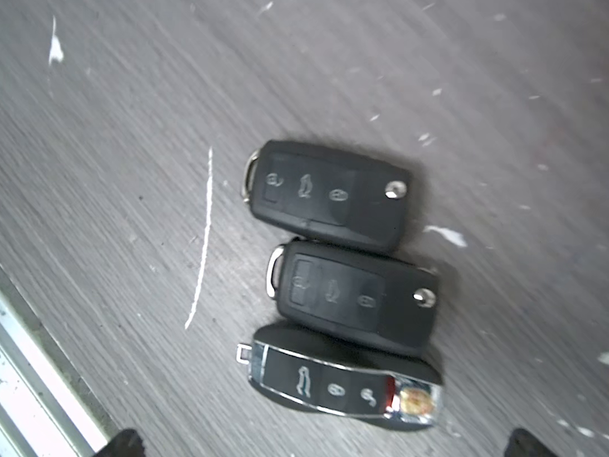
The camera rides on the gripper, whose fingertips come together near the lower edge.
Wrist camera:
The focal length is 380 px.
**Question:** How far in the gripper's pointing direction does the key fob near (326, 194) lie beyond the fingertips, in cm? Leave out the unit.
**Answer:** 7.0

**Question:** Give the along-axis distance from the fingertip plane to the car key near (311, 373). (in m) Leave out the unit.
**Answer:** 0.041

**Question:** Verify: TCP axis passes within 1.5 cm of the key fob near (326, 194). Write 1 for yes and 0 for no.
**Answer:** 0

